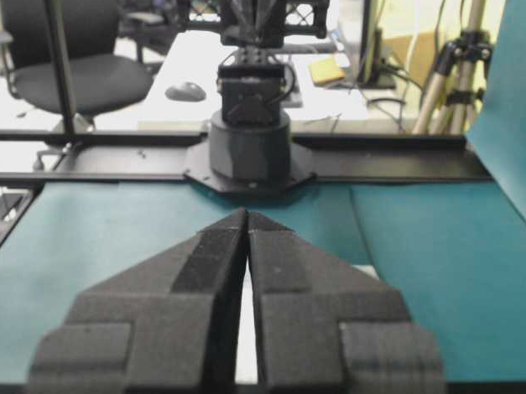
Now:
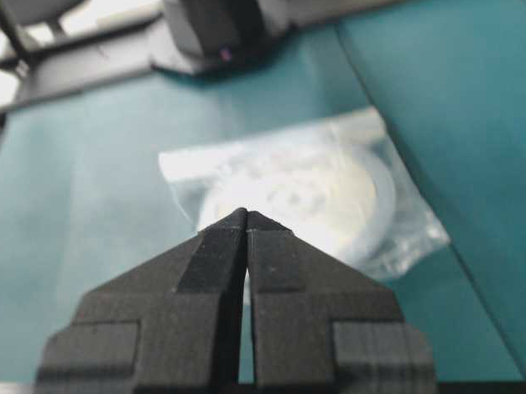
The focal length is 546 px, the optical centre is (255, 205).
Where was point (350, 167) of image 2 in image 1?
hidden
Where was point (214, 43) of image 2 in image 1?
[244, 171]
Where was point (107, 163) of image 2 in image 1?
[126, 248]
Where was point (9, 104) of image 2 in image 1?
[50, 174]
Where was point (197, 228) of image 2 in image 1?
hidden
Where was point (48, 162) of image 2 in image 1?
[72, 233]
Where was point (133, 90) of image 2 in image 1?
[163, 192]
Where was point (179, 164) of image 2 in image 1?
hidden
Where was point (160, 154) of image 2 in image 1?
hidden
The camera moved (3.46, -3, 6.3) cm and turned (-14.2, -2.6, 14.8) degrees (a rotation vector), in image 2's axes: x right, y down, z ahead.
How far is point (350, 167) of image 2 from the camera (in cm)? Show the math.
Same point in image 1: hidden, so can't triangulate
Depth by eye ≈ 49.8 cm
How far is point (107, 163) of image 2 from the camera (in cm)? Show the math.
Same point in image 1: (126, 248)
Lens distortion: small
With the camera's turn undone = (126, 248) rotated by (14.2, 2.6, -14.8) degrees = (149, 142)
Parallax in x = 149 - 107 = 42 px
Pixels from centre = 149 - 255 = -106 px
Depth = (focal length * move right - pixels from centre * move ahead) / parallax = (546 * 3.46 - (-106) * 6.3) / 42 = (1889.16 - (-667.8)) / 42 = 2556.96 / 42 = 60.9 cm
